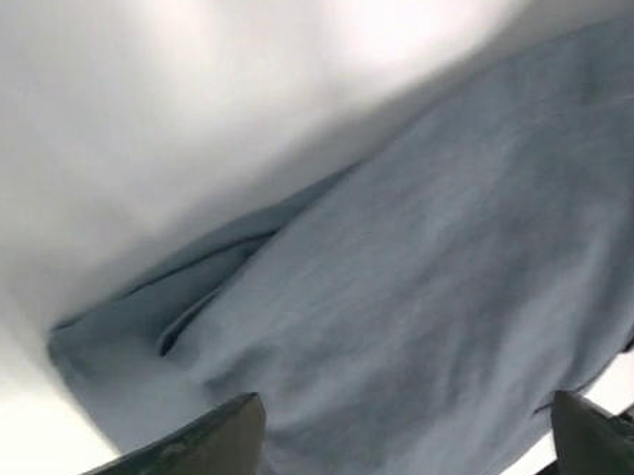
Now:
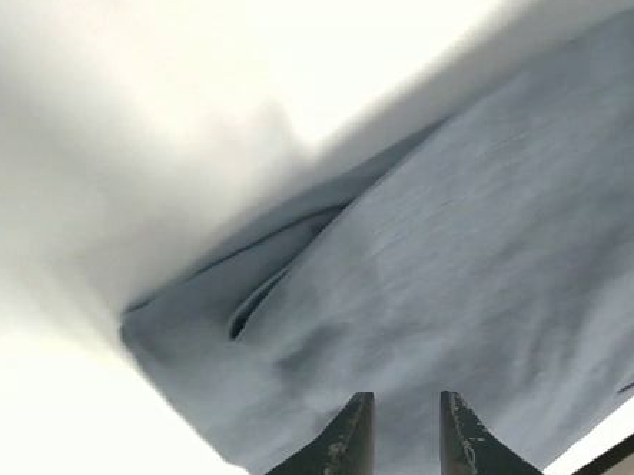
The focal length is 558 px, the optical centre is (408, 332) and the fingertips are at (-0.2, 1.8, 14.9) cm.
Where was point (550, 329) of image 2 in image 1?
[468, 351]
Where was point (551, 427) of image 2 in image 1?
[474, 445]
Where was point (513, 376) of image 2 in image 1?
[435, 397]
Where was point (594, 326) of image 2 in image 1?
[510, 348]
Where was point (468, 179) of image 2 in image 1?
[387, 210]
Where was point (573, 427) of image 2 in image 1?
[495, 445]
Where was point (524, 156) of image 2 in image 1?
[435, 189]
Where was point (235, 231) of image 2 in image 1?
[166, 254]
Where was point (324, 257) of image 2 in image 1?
[254, 279]
